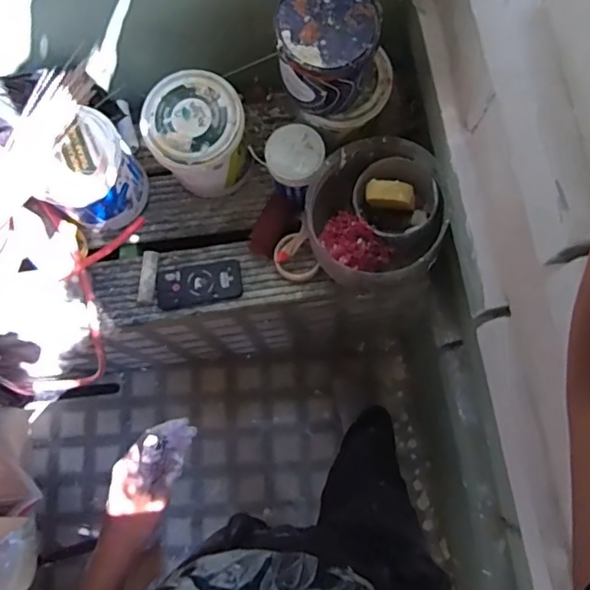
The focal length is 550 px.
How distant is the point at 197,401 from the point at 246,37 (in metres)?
0.974

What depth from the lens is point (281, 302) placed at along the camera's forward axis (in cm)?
111.4

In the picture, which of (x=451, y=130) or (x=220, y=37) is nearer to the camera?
(x=451, y=130)

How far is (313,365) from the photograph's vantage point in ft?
5.135

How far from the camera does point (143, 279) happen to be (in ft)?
3.566

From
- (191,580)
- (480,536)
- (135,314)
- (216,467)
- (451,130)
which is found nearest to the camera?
(191,580)

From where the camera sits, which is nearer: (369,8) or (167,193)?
(369,8)

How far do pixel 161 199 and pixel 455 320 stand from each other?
25.49 inches

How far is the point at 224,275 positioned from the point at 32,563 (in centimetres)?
63.0

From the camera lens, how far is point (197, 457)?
4.988ft

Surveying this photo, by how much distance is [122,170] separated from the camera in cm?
101.9

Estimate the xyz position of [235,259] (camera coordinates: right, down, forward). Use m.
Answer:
(-0.119, -0.070, 1.107)

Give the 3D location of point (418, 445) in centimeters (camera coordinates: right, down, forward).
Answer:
(34.0, 41.5, 152.3)

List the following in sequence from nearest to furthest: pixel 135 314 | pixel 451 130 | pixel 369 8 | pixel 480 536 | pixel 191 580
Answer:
pixel 191 580 → pixel 369 8 → pixel 451 130 → pixel 480 536 → pixel 135 314

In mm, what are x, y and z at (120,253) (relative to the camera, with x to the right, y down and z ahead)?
(-357, -85, 1141)

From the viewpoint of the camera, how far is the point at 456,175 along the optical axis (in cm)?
87.2

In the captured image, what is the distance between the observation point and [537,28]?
587mm

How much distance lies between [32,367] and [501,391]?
3.696 feet

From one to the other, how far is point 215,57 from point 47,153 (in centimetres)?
37.3

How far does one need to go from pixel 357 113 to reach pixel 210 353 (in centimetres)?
80.7

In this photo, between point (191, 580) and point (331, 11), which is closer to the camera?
point (191, 580)

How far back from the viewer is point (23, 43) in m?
0.957

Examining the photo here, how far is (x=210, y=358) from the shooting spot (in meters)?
1.536
